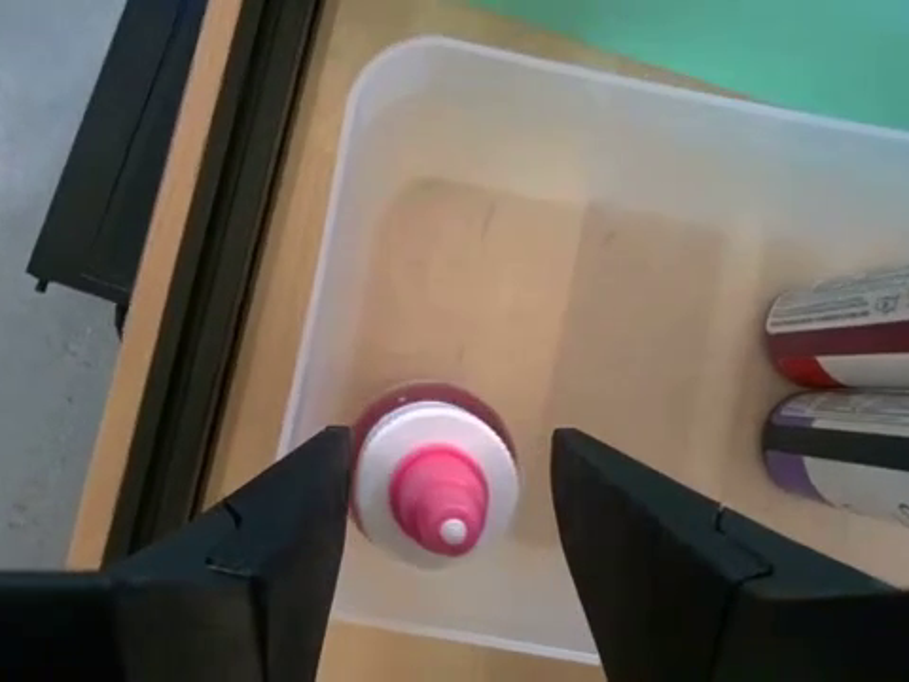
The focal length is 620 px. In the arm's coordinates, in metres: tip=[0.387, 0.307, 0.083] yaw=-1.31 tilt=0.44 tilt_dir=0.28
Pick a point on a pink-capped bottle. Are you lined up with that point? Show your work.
Pink-capped bottle: pixel (434, 478)
Spot straight below the gripper: (448, 453)
Offset right in the image ≈ -0.004 m
Offset up in the image ≈ -0.002 m
Image right, in the arm's axes = (cos(yaw), sin(yaw)) = (cos(-1.31), sin(-1.31)) = (0.258, -0.966)
Image up, in the arm's axes = (-sin(yaw), cos(yaw)) = (0.966, 0.258)
Move = offset right * image right + offset up * image up = -0.004 * (0.258, -0.966) + (-0.002) * (0.966, 0.258) = (-0.003, 0.003) m
Goal = tip + move = (0.387, 0.307) + (-0.003, 0.003) = (0.384, 0.310) m
Distance to move = sqrt((-0.003)^2 + 0.003^2) = 0.004 m
Lined up (within 0.02 m)? 0.004 < 0.02, so yes
